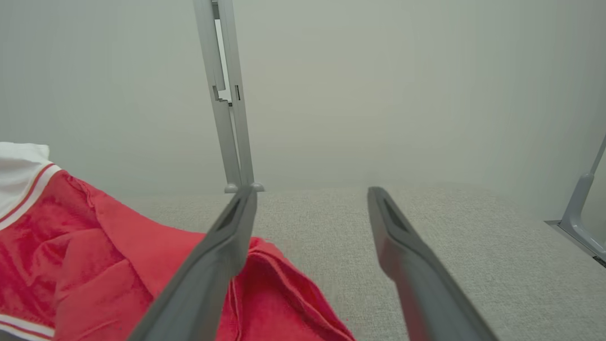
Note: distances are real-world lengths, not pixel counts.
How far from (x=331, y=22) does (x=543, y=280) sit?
57.8 cm

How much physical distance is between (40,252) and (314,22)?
0.602 metres

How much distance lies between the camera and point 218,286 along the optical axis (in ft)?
0.241

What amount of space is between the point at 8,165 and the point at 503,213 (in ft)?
1.986

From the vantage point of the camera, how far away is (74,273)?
22.8 centimetres

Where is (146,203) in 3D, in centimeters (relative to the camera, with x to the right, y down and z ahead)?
(-24.7, 5.2, 43.4)

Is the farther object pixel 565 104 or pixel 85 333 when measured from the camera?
pixel 565 104

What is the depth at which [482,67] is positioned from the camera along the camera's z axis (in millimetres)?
649

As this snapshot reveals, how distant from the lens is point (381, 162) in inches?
29.22

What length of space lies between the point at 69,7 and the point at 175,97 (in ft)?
0.934

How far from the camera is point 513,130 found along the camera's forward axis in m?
0.711

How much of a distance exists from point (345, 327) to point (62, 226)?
292 mm

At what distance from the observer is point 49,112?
26.55 inches

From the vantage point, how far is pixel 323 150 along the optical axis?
726 mm

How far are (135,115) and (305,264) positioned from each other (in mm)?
614

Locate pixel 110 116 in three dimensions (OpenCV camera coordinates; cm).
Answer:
(-48.0, -13.5, 68.0)

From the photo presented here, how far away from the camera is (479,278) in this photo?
0.891ft

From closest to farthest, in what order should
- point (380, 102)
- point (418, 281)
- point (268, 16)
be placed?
point (418, 281) → point (268, 16) → point (380, 102)

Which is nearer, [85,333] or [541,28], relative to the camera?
[85,333]

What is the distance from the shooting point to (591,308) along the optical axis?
238mm

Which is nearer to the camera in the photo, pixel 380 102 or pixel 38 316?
pixel 38 316

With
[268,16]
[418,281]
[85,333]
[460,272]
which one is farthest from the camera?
[268,16]

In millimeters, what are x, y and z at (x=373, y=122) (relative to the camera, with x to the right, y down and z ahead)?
(178, -120, 698)
